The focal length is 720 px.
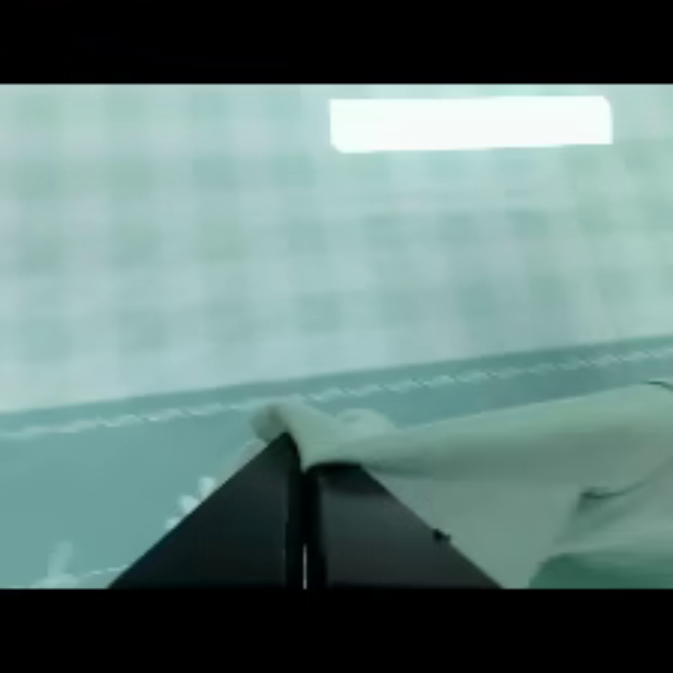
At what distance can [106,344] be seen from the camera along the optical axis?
59.6cm

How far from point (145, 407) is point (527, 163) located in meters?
0.465

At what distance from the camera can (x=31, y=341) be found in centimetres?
58.3

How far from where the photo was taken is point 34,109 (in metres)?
0.660

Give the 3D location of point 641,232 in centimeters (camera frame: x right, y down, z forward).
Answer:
(34.2, -12.0, 75.2)

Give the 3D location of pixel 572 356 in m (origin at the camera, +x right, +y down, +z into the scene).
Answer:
(0.246, 0.008, 0.685)

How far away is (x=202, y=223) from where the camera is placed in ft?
2.148

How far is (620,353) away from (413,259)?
0.726ft

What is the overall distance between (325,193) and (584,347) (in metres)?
0.288

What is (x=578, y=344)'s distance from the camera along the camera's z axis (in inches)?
27.22

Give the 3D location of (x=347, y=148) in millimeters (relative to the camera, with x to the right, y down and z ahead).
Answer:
(33, -198, 716)

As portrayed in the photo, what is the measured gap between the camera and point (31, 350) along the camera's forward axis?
1.905 ft

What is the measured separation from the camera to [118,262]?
0.624m

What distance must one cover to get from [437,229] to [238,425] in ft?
0.909

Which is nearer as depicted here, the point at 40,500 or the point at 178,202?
the point at 40,500

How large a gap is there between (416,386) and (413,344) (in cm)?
4.0

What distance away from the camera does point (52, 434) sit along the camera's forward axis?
55.9cm

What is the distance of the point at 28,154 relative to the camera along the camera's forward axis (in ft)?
2.110

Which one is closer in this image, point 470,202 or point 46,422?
point 46,422

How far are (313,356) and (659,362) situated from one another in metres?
0.344
